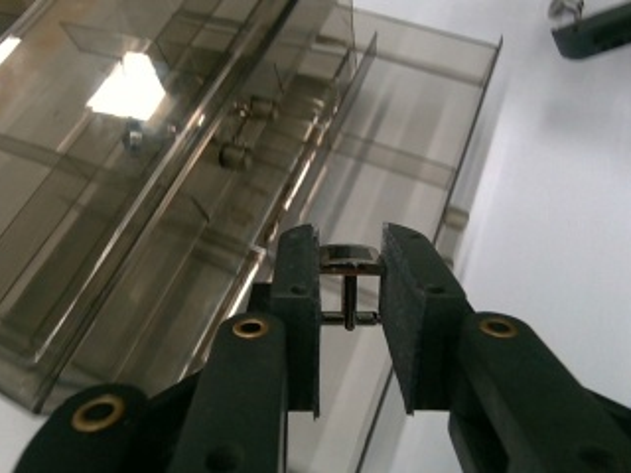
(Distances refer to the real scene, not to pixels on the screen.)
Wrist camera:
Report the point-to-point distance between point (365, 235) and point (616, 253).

12.8cm

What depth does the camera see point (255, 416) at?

5.3cm

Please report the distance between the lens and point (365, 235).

24.2cm

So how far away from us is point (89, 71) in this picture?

24.2cm

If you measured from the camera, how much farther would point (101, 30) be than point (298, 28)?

4.8cm

